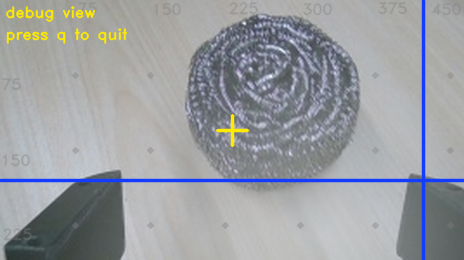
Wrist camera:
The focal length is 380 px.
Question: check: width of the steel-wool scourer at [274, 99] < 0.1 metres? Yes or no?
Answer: yes

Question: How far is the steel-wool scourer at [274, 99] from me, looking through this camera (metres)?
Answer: 0.114 metres, roughly.

